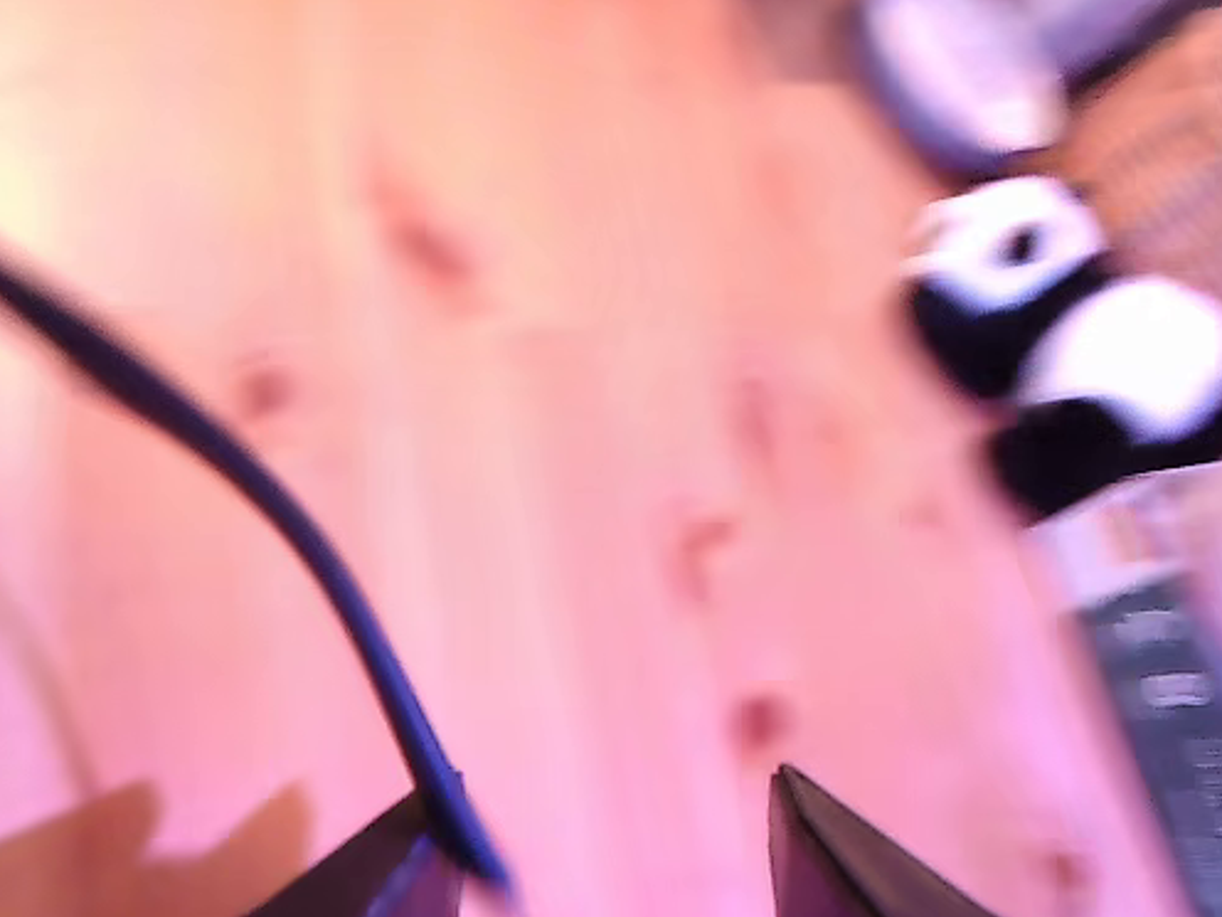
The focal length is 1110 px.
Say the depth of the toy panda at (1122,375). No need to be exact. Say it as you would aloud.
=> forty-eight centimetres
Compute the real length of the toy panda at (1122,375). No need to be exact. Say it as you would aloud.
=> fifteen centimetres
